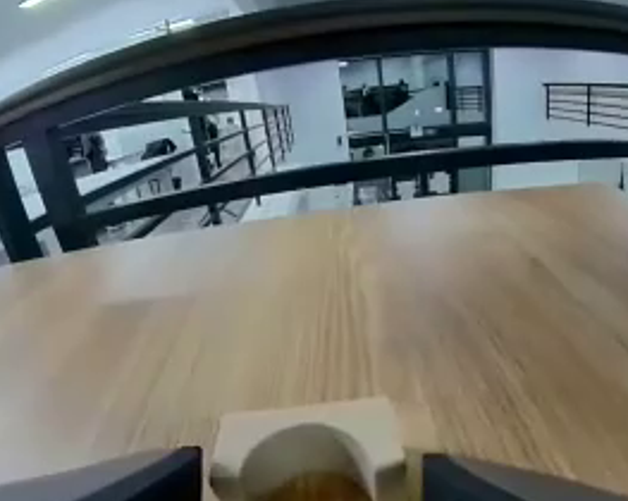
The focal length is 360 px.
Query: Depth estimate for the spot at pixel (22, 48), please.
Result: 396.9 centimeters.
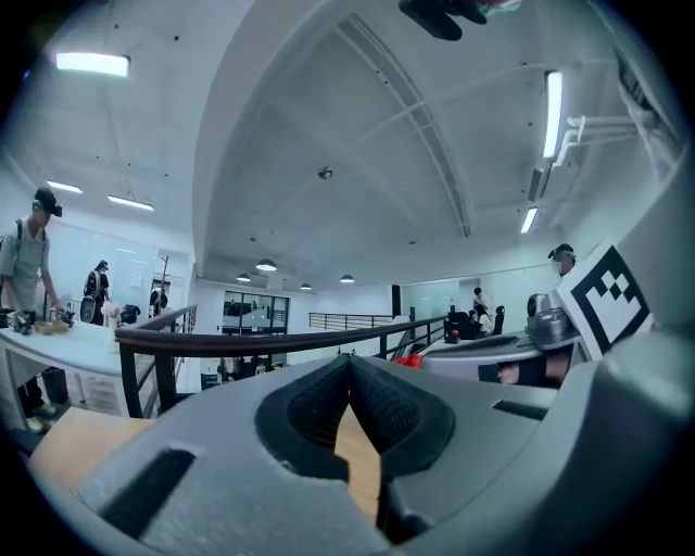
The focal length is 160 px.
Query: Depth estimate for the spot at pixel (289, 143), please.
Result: 204.9 centimeters.
